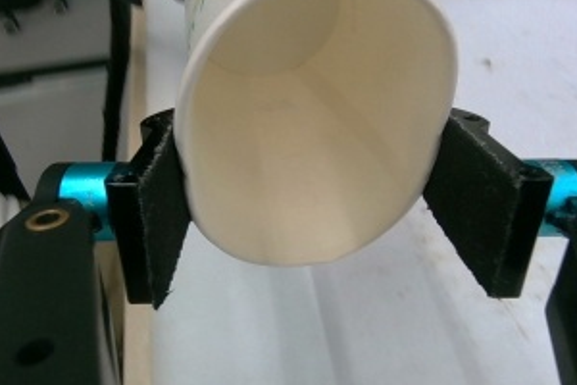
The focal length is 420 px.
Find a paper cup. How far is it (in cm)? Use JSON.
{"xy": [314, 99], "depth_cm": 13.6}
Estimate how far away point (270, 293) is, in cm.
20.7
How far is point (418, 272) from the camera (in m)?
0.208
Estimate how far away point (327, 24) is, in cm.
13.2
